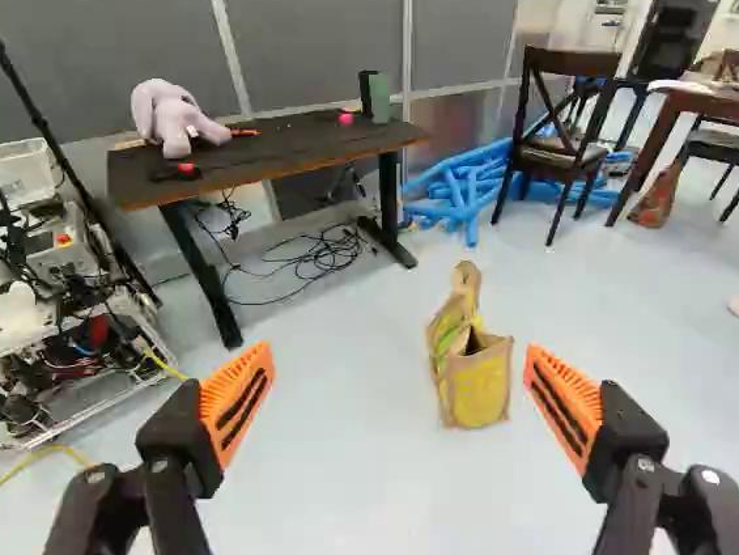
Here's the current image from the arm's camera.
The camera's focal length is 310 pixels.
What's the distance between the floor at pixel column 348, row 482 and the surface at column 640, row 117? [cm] roughly 489.4 cm
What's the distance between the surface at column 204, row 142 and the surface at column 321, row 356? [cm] roughly 88.7 cm
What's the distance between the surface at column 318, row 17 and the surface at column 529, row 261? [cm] roughly 152.2 cm
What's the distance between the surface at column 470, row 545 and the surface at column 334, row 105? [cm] roughly 184.0 cm
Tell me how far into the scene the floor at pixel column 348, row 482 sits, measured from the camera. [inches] About 34.6 in.
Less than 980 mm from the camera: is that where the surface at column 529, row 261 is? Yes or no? no
